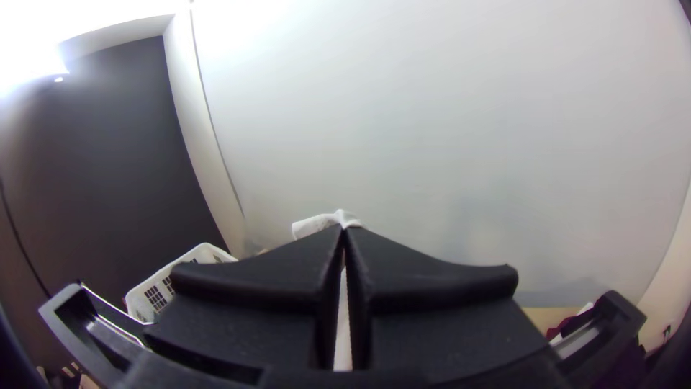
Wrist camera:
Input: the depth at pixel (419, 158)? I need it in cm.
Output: 58.7 cm
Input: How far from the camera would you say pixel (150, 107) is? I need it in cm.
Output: 122.2 cm
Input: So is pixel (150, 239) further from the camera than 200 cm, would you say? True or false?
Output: False
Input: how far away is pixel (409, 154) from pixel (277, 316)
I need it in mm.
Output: 587 mm
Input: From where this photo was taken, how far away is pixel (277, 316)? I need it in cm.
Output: 3.7 cm
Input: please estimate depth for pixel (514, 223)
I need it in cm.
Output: 49.5 cm
